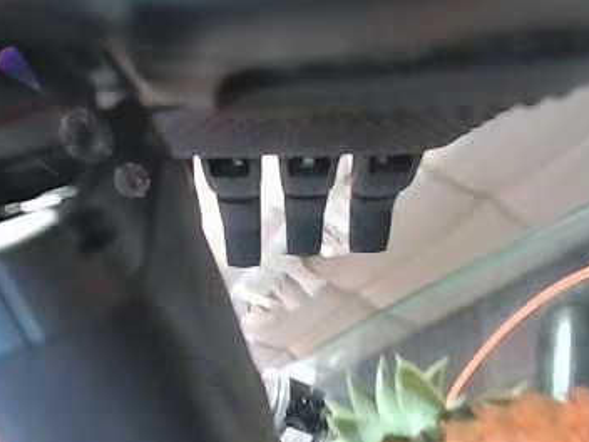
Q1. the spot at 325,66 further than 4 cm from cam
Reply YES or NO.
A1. YES

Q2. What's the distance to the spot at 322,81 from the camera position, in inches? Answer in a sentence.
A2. In this image, the depth of the spot at 322,81 is roughly 2 in.

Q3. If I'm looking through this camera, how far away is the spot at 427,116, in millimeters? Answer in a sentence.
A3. The spot at 427,116 sits 73 mm from the camera.

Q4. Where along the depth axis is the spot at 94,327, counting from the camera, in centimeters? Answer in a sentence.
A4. Measured from the camera, the spot at 94,327 is 6 cm away.

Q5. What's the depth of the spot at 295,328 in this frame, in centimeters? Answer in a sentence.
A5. From where the picture was taken, the spot at 295,328 is about 81 cm away.

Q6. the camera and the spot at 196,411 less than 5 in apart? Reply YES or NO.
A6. YES

